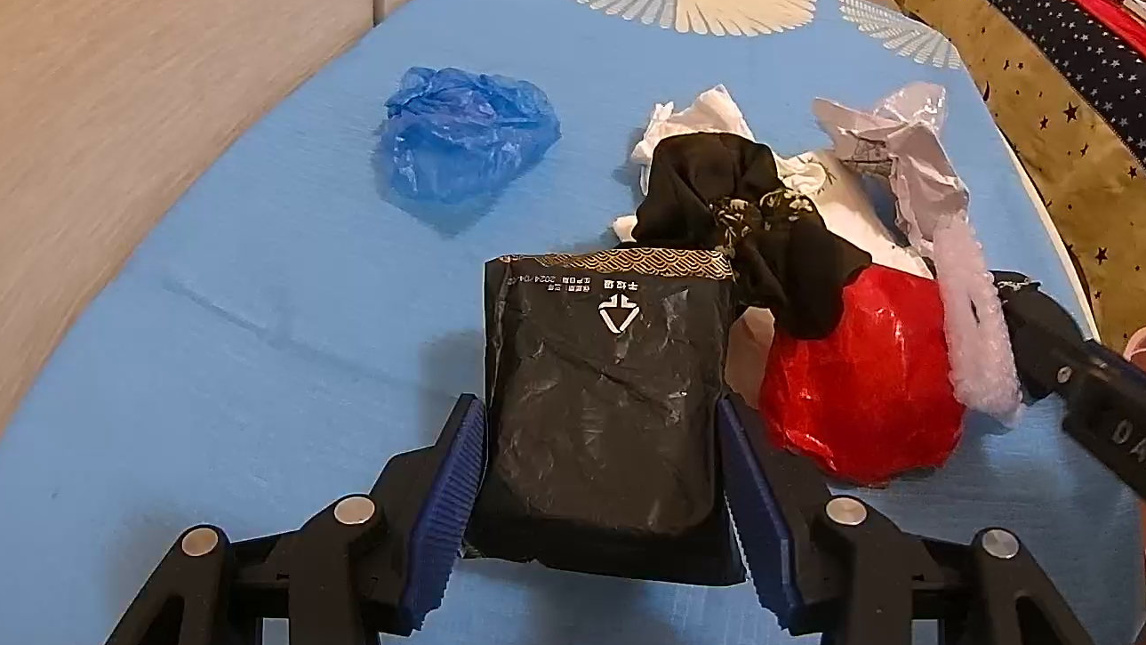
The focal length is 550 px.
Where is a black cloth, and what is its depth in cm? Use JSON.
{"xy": [714, 187], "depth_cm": 15.7}
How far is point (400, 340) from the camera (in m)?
0.178
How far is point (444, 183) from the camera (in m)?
0.213
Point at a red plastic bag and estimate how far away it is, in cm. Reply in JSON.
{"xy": [867, 400], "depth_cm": 14.7}
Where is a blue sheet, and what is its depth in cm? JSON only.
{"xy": [289, 332], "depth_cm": 17.2}
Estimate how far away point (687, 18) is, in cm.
39.8
